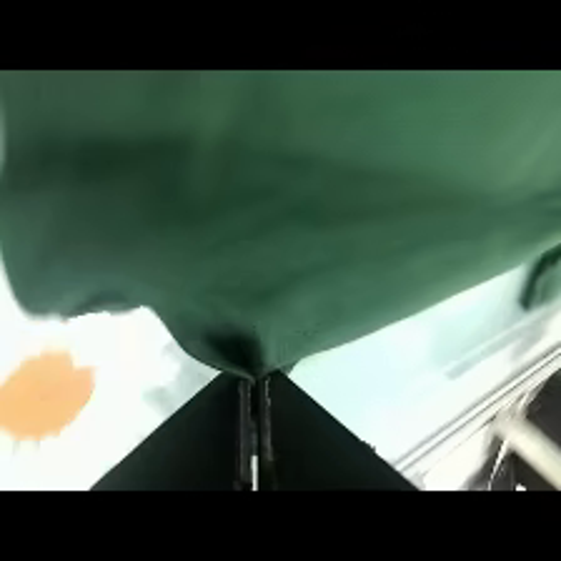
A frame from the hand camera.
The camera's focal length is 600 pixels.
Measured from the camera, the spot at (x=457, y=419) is 52.6 cm away.
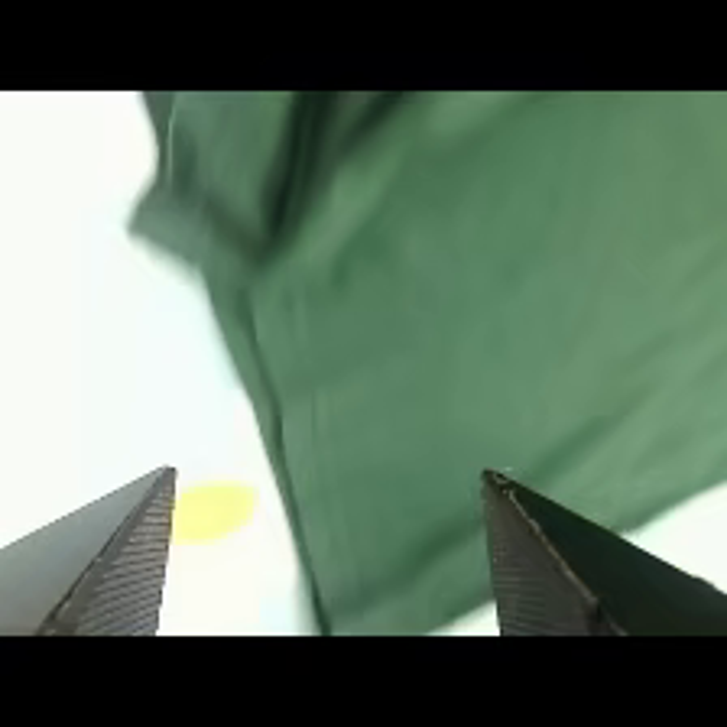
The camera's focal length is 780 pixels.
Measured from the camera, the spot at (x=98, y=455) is 26.1 cm away.
